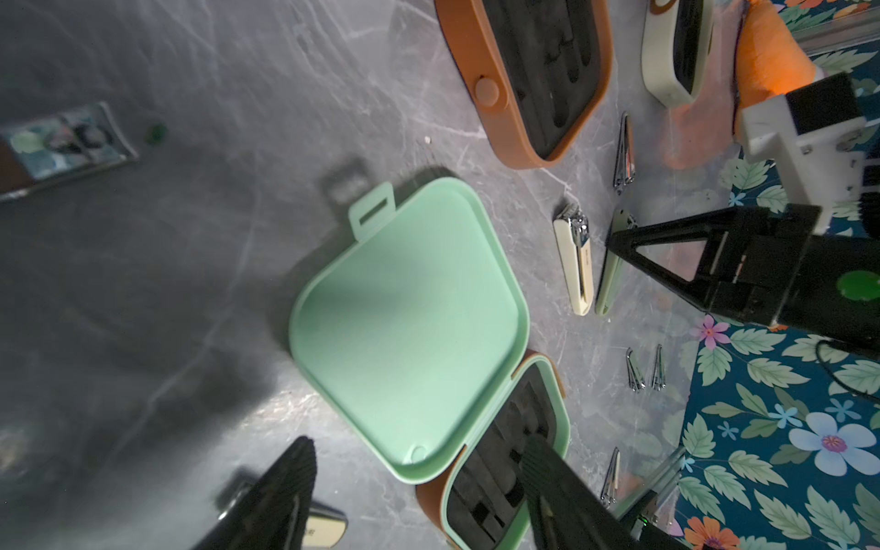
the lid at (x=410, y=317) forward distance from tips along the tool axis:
2.3 inches
